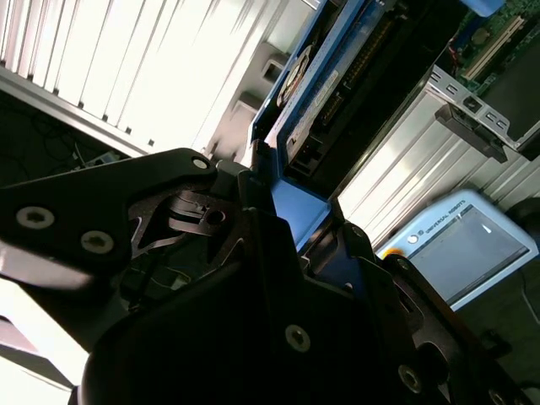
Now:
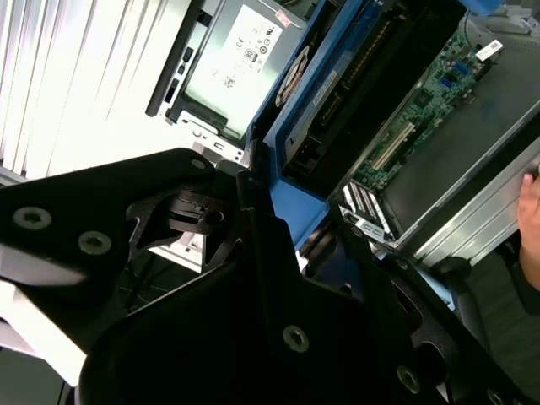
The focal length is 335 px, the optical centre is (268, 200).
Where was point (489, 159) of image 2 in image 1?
out of view
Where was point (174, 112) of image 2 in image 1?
out of view
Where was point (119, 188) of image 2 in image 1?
on the gripper
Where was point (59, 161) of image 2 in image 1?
[98, 75]
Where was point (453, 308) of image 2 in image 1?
[534, 256]
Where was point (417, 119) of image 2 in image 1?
[525, 14]
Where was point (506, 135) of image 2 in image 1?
out of view
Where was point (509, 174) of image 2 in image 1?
out of view
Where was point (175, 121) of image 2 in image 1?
out of view
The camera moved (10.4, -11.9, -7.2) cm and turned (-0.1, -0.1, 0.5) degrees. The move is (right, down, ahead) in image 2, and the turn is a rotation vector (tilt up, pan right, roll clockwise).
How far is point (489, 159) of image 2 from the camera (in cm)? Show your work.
In image 1: out of view, so can't triangulate
Depth by eye ≈ 35.8 cm
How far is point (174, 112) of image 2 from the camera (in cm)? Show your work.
In image 1: out of view, so can't triangulate
Depth by eye ≈ 34.5 cm
